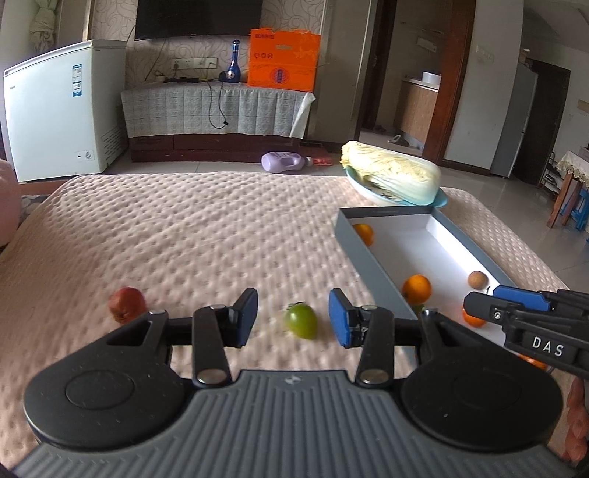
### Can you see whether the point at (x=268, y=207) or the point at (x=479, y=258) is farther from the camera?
The point at (x=268, y=207)

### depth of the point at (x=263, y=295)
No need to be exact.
264 mm

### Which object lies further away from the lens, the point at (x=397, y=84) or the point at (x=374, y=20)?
The point at (x=397, y=84)

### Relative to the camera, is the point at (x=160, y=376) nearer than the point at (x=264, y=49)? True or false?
True

